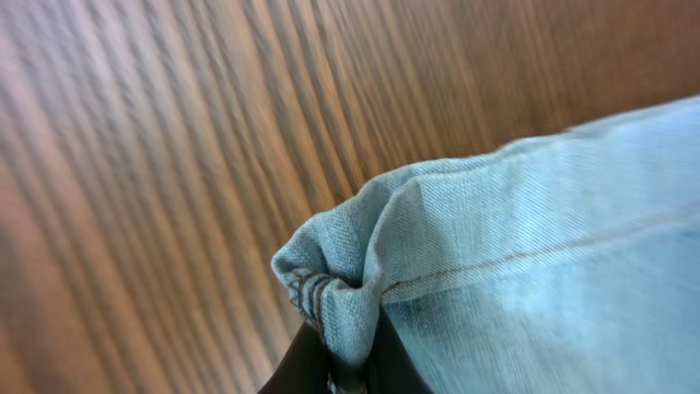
(1) Does the spot at pixel (286, 213) sit beyond the 170 millimetres mark from the camera? Answer yes or no.
Solution: no
(2) What's the 3D distance the spot at pixel (130, 371) to the spot at pixel (286, 213)? Tell me briefly.
Solution: Around 80 millimetres.
(3) How much distance separates the camera from the spot at pixel (223, 51)? Tell me briefly.
Solution: About 95 millimetres from the camera.
(4) How far into the scene is the spot at pixel (130, 371), counting from the camera? Tell me briefly.
Solution: Roughly 120 millimetres from the viewpoint.
(5) Between the spot at pixel (90, 159) and the spot at pixel (683, 47), what's the distance? Answer in a sentence.
Solution: The distance is about 166 millimetres.
(6) Tell me how far into the scene the spot at pixel (90, 159) sits, measured from the camera. Tell me briefly.
Solution: Estimated at 103 millimetres.
(7) I need the actual distance from the spot at pixel (306, 194) to the spot at pixel (223, 51), not the on-screen one. Answer in a sentence.
Solution: The distance is about 45 millimetres.
